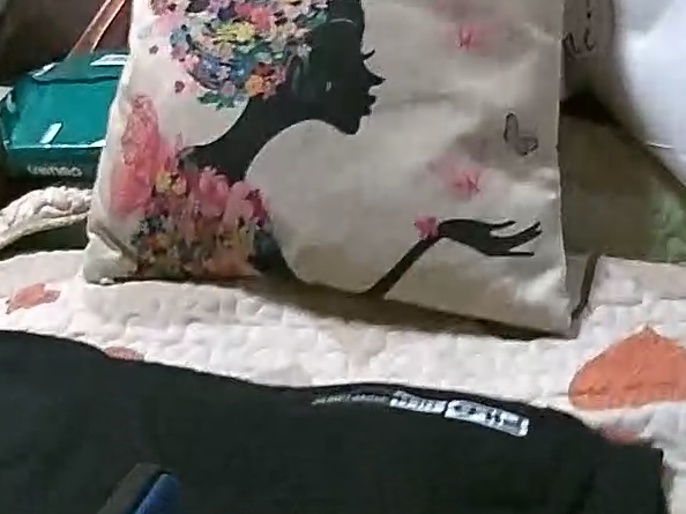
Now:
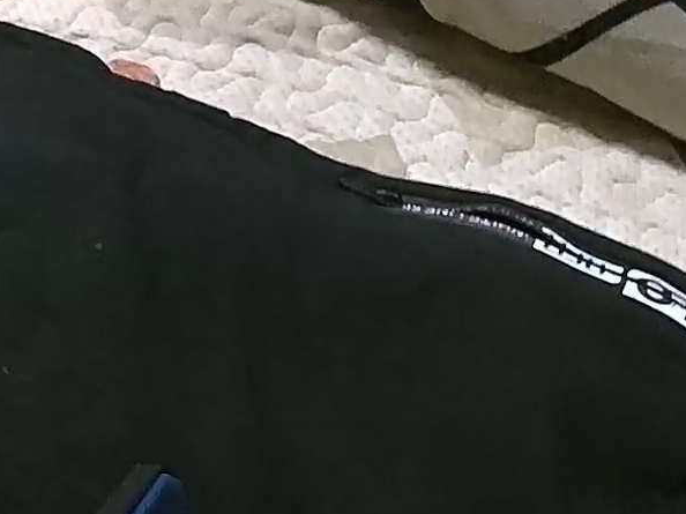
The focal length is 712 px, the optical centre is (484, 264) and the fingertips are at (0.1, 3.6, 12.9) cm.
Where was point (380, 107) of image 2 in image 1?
[287, 346]
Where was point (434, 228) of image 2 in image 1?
[333, 407]
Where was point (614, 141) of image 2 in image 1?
[437, 331]
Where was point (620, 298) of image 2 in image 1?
[445, 420]
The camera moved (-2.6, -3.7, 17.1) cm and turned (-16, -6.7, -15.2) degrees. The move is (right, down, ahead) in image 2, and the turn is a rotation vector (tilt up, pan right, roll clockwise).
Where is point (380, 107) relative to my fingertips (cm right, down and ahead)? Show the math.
In image 1: (287, 346)
Lens distortion: small
Without the rotation = (287, 346) rotated by (16, 6.7, 15.2) degrees = (383, 105)
Parallax in x = 383 - 380 = 3 px, too small to triangulate
Depth ≈ 29.8 cm
Right of the camera ≈ -4.5 cm
Down from the camera ≈ -6.7 cm
Offset = (right, down, depth) - fingertips = (-4.5, -6.7, 29.8) - (0.1, 3.6, 12.9) = (-4.6, -10.3, 16.9) cm
Is that point where the fingertips would close? no
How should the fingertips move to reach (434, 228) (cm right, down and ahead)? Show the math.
In image 1: (333, 407)
Lens distortion: too large to triangulate
Depth ≈ 23.7 cm
Right of the camera = (x - centre x) * depth / focal length = (434 - 484) * 23.7 / 712 = -1.7 cm
Down from the camera = (y - centre y) * depth / focal length = (228 - 264) * 23.7 / 712 = -1.2 cm
Offset = (right, down, depth) - fingertips = (-1.7, -1.2, 23.7) - (0.1, 3.6, 12.9) = (-1.8, -4.8, 10.8) cm
Is that point where the fingertips would close? no
